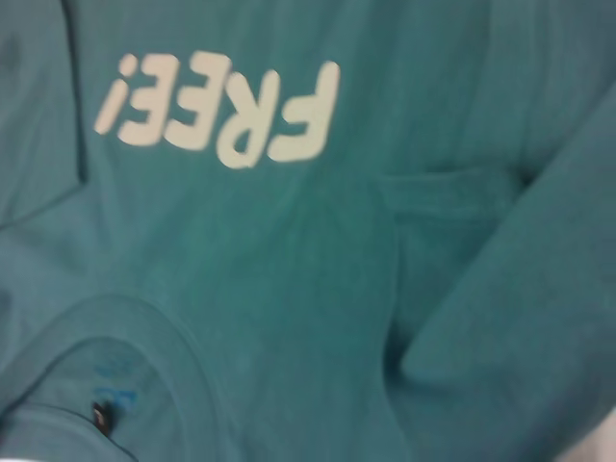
Prompt: I need to know if the round ribbed collar @ (x=182, y=355) is closer than 0.37 m to the camera.
Response: Yes.

Prompt: From this vantage point, how far off is the small dark neck tag @ (x=101, y=416)? [meters] Round it.
Response: 0.32 m.

Prompt: Depth estimate for pixel (x=533, y=194), please. [meters] Round it.
Response: 0.20 m.

Prompt: I'm checking: the sleeve @ (x=501, y=289) further than 0.4 m from the camera?
Response: No.

Prompt: If you measured straight from the blue shirt @ (x=290, y=289) to the small dark neck tag @ (x=101, y=416) with a ruler, what would you get? [meters] Round it.
Response: 0.14 m.

Prompt: What distance is the blue shirt @ (x=290, y=289) from the camera at? [meters] Round it.
Response: 0.26 m.

Prompt: Please report the distance between the lens and pixel (x=487, y=93). [meters] Round it.
Response: 0.23 m.

